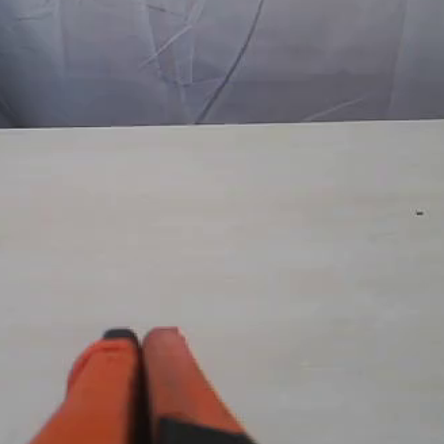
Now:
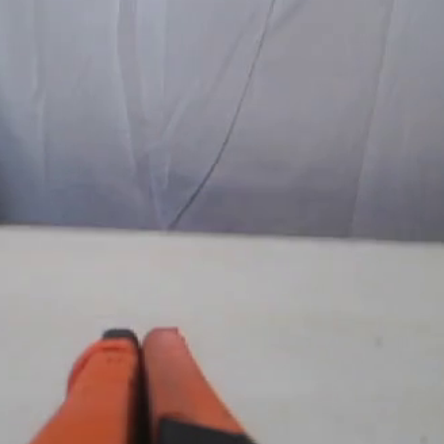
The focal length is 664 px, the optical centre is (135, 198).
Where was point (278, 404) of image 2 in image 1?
[316, 278]
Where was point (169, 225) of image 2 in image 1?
[196, 119]
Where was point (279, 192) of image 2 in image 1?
[310, 77]
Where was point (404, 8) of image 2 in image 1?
out of view
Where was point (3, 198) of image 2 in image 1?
[26, 104]
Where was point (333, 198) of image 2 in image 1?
[367, 78]
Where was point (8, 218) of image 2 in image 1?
[33, 124]
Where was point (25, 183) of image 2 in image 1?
[46, 86]
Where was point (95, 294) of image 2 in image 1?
[125, 187]
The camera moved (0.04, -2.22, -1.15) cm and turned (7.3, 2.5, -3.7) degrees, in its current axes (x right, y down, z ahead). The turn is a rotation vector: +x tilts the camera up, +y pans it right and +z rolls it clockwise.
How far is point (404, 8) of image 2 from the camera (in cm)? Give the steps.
In image 1: out of view, so can't triangulate
Estimated depth ≈ 75.1 cm
